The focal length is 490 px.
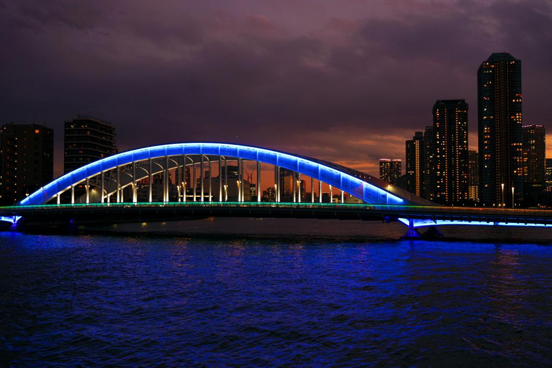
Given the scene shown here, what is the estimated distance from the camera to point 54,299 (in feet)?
95.8

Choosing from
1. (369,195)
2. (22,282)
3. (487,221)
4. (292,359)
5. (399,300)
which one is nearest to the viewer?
(292,359)

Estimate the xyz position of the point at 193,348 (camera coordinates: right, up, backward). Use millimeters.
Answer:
(-3278, -6535, -19500)

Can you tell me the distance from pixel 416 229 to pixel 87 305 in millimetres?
52958

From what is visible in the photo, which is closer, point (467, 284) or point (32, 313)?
point (32, 313)

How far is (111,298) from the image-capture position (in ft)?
95.7

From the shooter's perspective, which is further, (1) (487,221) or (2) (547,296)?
(1) (487,221)

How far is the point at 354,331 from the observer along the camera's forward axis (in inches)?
864

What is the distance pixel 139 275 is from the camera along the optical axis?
38.0 m

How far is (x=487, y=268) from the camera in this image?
132ft

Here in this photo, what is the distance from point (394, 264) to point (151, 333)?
26636mm

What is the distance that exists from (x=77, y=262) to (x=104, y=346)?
28367 mm

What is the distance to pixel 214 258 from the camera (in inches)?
1914

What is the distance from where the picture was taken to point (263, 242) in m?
68.2

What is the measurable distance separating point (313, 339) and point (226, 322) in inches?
188

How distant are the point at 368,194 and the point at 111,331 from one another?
5858 cm

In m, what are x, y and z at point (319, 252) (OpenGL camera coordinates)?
(4.83, -7.52, -54.06)

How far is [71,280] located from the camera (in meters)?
35.5

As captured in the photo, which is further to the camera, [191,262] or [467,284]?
[191,262]

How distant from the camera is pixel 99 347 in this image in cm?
1967

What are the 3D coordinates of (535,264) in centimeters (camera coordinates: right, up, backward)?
(2223, -694, -4225)

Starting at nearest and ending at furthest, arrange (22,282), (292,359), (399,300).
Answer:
(292,359), (399,300), (22,282)

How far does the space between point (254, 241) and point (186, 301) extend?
42.6 meters
